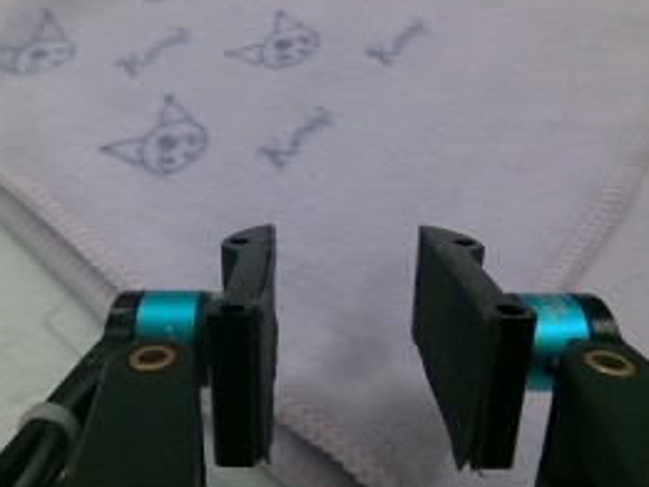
Quick one: depth of the spot at pixel (90, 150)? Give it in cm. Return JSON.
Answer: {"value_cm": 15.9}
Quick one: depth of the spot at pixel (346, 18)? Give it in cm. Return JSON.
Answer: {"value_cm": 19.6}
Quick one: depth of the spot at pixel (578, 284)? Give it in cm. Return JSON.
Answer: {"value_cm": 14.2}
Quick one: depth of the spot at pixel (13, 132)? Give it in cm. Return JSON.
Answer: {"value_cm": 16.2}
Quick one: depth of the spot at pixel (625, 28)? Give it in cm. Return JSON.
Answer: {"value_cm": 20.0}
Quick one: depth of the spot at pixel (309, 436)? Give it in cm. Return JSON.
Answer: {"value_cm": 11.6}
Let me know the depth of the spot at pixel (182, 227). Give it in cm. Return JSON.
Answer: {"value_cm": 14.6}
